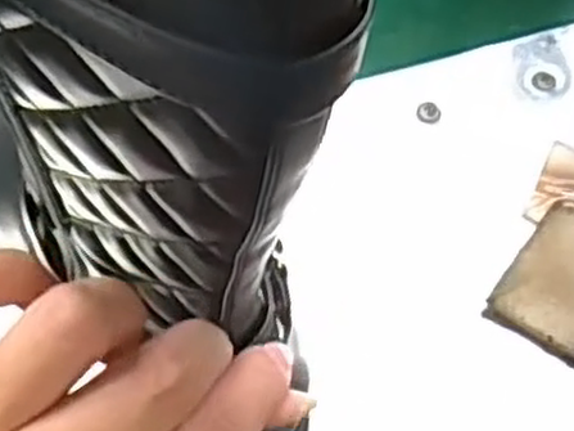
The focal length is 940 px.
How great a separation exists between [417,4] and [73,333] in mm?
446

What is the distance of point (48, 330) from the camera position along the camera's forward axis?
0.660ft

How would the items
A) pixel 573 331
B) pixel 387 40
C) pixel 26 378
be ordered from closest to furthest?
pixel 26 378 < pixel 573 331 < pixel 387 40

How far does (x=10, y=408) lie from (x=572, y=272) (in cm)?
27.3

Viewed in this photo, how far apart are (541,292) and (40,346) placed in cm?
25.8

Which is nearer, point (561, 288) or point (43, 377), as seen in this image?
point (43, 377)

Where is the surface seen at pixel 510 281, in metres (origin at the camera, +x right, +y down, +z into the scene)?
(0.098, 0.029, 0.407)

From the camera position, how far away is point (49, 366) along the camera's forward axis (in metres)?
0.20

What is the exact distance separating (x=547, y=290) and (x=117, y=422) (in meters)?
0.25

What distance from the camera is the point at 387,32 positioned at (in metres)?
0.61

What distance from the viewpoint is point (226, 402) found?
0.23 m

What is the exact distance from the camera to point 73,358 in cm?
20.4

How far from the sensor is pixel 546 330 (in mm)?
395

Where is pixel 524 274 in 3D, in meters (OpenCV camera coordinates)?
(0.104, 0.026, 0.406)

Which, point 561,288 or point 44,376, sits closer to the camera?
point 44,376

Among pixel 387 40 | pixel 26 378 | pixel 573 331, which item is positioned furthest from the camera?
pixel 387 40

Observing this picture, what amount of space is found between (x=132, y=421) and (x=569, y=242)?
26.1cm

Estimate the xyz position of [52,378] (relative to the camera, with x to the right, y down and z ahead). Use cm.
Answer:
(-5.0, 3.5, 20.2)

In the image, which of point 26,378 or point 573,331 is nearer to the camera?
point 26,378

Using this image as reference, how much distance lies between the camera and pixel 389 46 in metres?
0.61

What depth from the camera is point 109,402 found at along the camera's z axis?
0.21 metres

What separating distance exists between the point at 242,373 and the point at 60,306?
0.175 ft

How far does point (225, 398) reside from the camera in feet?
0.74
